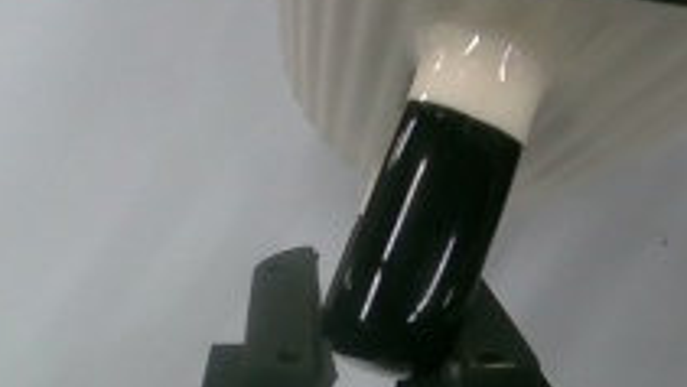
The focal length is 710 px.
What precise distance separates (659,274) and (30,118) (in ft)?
0.619

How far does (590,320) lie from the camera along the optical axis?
187 mm

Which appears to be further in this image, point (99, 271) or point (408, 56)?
point (99, 271)

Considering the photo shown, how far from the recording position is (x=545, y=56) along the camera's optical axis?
6.8 cm

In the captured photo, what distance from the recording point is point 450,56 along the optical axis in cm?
6.8

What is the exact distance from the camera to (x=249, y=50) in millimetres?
217

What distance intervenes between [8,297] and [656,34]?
7.51 inches

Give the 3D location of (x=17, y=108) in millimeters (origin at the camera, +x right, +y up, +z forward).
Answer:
(-104, 27, 221)

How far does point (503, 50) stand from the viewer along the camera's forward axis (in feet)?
0.221

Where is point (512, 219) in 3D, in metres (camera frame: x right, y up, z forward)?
(0.046, -0.008, 0.197)

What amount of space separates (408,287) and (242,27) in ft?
0.539

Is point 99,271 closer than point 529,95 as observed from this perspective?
No

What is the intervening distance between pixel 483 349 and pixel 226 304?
0.132 m

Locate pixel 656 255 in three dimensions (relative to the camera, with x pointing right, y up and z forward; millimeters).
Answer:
(81, -17, 190)

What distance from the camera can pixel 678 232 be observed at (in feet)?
0.627

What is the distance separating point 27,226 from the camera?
0.210 metres

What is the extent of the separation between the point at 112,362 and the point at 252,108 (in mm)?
85

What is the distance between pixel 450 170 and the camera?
0.228 feet

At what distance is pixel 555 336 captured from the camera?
187 mm

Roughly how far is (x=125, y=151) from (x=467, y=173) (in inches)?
6.45
